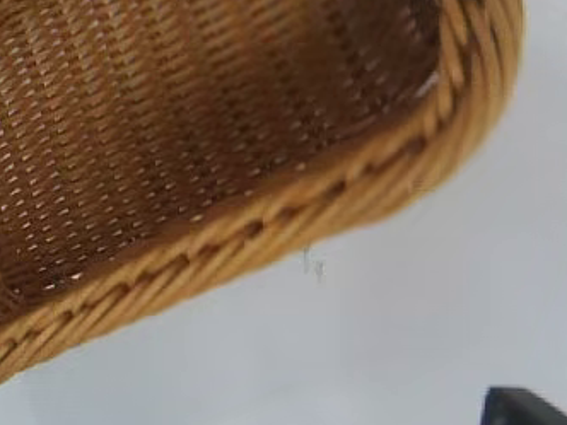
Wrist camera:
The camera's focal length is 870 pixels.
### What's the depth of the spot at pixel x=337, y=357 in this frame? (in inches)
Roughly 12.8in from the viewpoint.

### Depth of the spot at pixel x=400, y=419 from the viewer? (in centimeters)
Close to 30.9cm.

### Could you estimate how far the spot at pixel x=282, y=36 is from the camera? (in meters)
I'd estimate 0.326m.

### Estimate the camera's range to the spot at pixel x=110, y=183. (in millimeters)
Its depth is about 369mm.

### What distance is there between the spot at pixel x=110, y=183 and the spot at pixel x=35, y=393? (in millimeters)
Around 120mm, point to point.

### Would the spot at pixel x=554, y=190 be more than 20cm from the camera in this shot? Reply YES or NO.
YES

